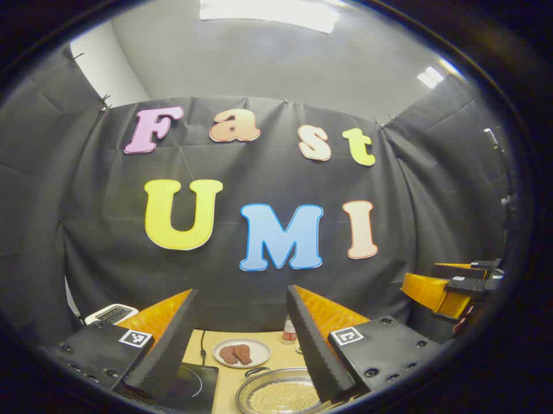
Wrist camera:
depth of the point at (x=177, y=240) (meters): 0.665
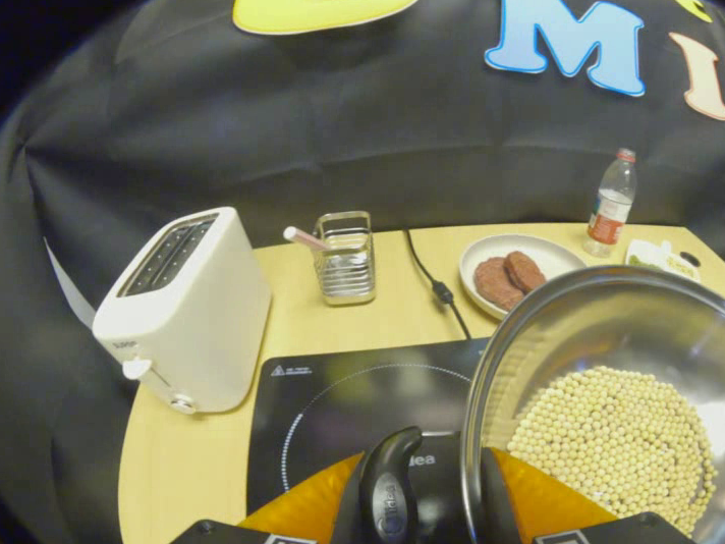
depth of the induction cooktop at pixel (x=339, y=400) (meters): 0.282
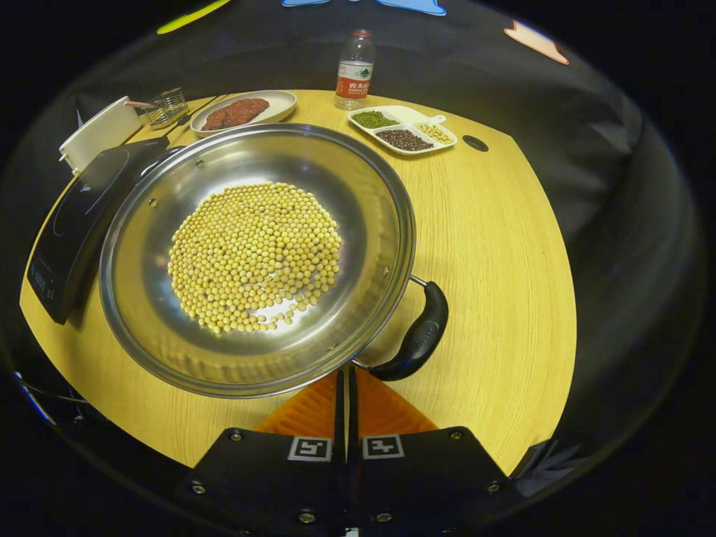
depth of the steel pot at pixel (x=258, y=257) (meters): 0.195
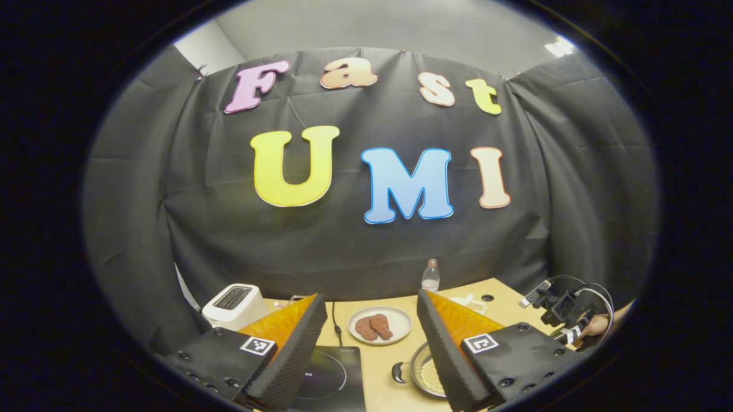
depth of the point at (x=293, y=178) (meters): 0.690
